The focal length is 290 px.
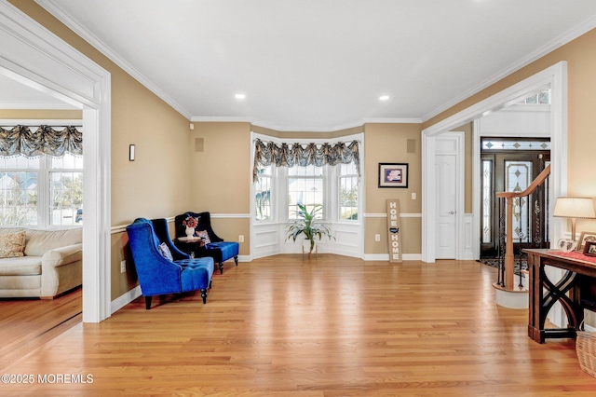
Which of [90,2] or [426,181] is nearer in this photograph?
[90,2]

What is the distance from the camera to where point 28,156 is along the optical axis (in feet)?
14.5

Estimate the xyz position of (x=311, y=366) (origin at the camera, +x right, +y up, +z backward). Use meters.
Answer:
(0.10, -1.21, -2.09)

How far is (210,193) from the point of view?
5387 millimetres

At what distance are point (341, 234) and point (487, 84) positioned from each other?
3564mm

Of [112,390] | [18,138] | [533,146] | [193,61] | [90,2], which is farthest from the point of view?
[533,146]

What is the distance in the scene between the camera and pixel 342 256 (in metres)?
5.89

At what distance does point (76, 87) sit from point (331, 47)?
233cm

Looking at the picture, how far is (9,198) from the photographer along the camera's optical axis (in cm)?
452

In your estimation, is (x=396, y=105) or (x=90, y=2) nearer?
(x=90, y=2)

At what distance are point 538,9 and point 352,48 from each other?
149cm

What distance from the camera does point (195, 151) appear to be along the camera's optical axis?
537cm

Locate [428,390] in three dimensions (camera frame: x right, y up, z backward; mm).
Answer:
(825, -1207, -1838)

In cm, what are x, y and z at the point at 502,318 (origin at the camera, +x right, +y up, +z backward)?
(206, -121, -294)

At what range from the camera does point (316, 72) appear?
3.45 meters

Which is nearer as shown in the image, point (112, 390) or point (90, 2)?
point (112, 390)

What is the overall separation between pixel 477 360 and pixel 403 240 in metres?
3.48

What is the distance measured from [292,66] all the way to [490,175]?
15.5ft

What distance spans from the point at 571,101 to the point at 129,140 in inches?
176

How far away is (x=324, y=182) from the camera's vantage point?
631cm

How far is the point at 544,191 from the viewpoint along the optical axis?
5809 mm

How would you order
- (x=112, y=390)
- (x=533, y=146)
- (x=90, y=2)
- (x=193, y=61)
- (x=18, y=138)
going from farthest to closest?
(x=533, y=146) > (x=18, y=138) > (x=193, y=61) > (x=90, y=2) > (x=112, y=390)

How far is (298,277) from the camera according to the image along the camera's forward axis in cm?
440
